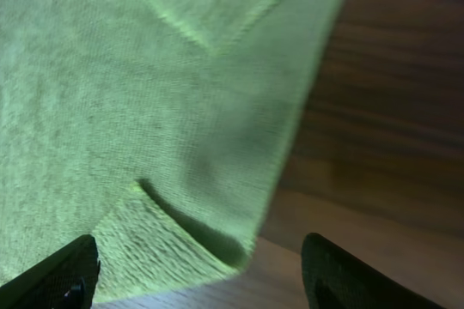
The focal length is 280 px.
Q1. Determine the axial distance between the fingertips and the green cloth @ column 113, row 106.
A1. 6.6 centimetres

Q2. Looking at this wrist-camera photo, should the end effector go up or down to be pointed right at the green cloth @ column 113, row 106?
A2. up

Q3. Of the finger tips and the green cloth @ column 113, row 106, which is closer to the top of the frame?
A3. the green cloth @ column 113, row 106

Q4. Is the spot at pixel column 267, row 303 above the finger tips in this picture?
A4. no

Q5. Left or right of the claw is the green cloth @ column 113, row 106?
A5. left

